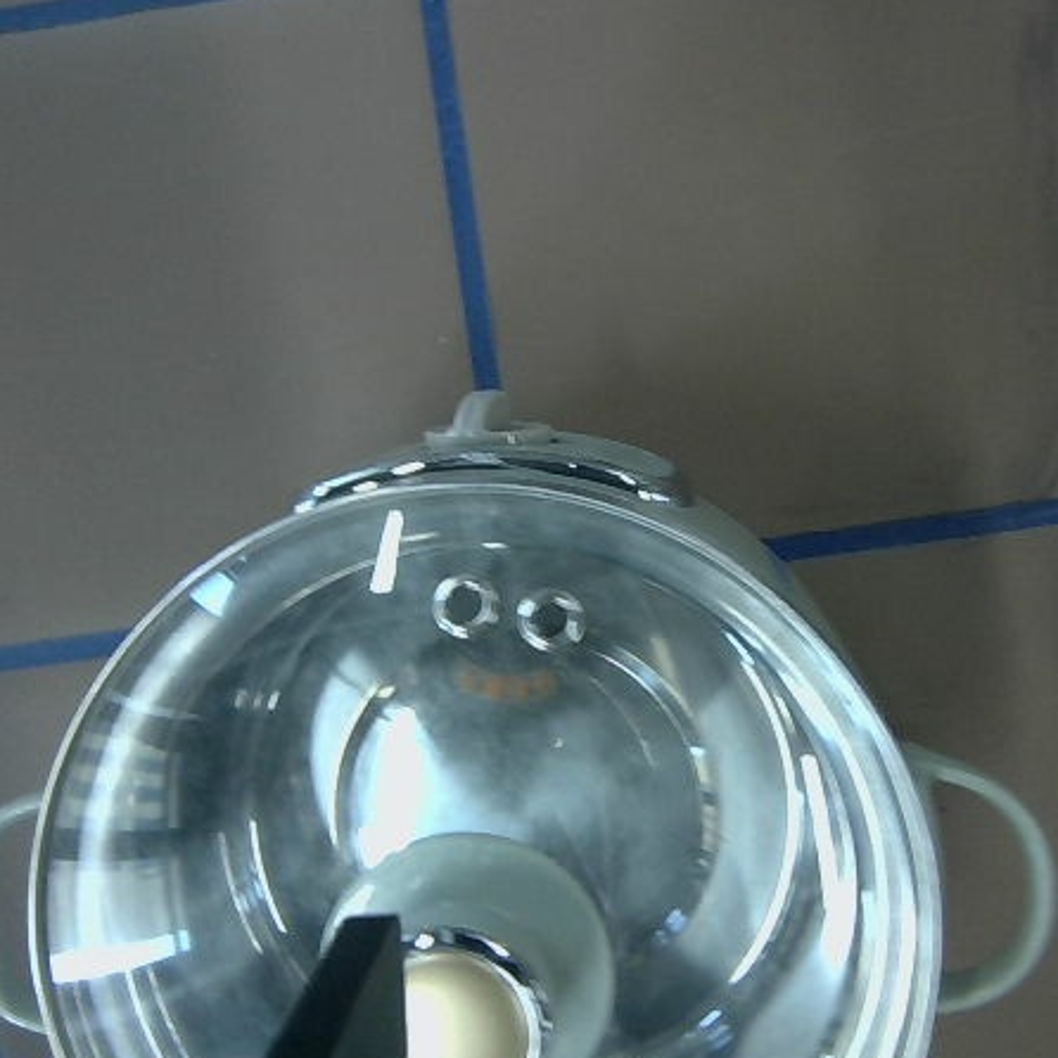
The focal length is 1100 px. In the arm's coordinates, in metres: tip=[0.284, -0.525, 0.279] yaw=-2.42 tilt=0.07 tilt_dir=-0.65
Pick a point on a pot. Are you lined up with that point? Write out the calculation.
Pot: at (504, 700)
Going straight down, the gripper lands at: (699, 705)
Offset right in the picture ~ -0.060 m
Offset up in the picture ~ 0.000 m
Picture right, in the arm's axes = (cos(yaw), sin(yaw)) = (cos(-2.42), sin(-2.42)) = (-0.751, -0.661)
Picture up, in the arm's axes = (-sin(yaw), cos(yaw)) = (0.661, -0.751)
Move = offset right * picture right + offset up * picture up = -0.060 * (-0.751, -0.661) + 0.000 * (0.661, -0.751) = (0.045, 0.040) m
Target = tip + move = (0.284, -0.525) + (0.045, 0.040) = (0.329, -0.485) m
Distance to move = sqrt(0.045**2 + 0.040**2) = 0.060 m
Lined up (within 0.02 m)? 0.060 >= 0.02, so no
